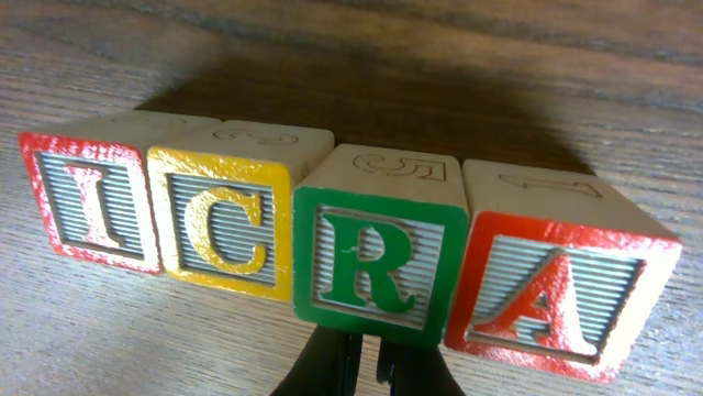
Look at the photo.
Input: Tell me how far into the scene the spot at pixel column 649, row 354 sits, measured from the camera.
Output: ~9.1 centimetres
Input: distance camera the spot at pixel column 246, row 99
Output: ~9.1 centimetres
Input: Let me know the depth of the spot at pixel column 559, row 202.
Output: ~6.3 centimetres
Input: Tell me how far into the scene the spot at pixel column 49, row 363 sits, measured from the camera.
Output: ~15.6 centimetres
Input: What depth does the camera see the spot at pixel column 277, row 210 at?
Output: ~6.6 centimetres
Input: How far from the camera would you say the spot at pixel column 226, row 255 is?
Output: ~7.2 centimetres
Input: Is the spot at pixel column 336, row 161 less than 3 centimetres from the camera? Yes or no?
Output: no
